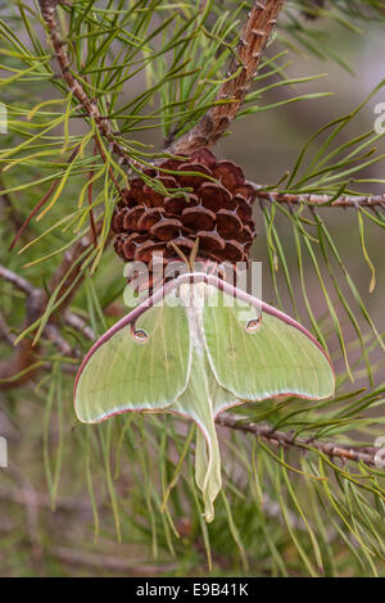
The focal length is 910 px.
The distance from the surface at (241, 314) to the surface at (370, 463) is 0.096 m.
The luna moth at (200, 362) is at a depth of 0.332 m.
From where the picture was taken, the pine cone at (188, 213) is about 0.330 m away.
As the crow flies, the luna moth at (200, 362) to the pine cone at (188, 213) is 0.055 m.
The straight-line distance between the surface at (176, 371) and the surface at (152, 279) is 0.035 m.
